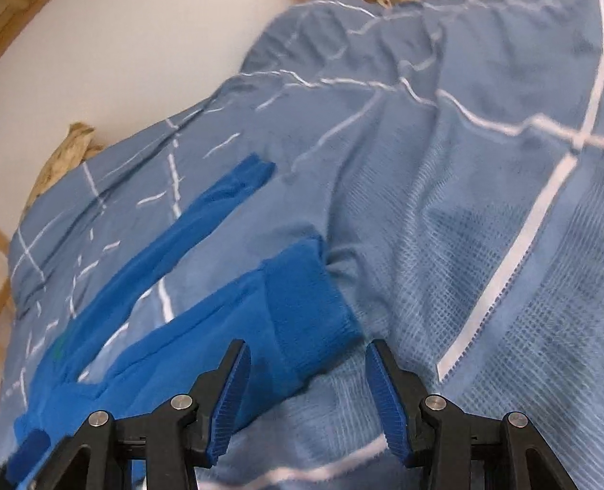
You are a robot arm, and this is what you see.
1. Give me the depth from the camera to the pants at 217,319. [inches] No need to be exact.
6 in
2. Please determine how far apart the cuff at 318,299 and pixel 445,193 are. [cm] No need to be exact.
8 cm
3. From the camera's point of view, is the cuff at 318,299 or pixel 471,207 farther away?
The cuff at 318,299
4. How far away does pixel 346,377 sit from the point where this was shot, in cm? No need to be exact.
11 cm
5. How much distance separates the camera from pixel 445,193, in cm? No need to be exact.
12 cm
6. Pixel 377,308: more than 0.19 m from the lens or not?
No
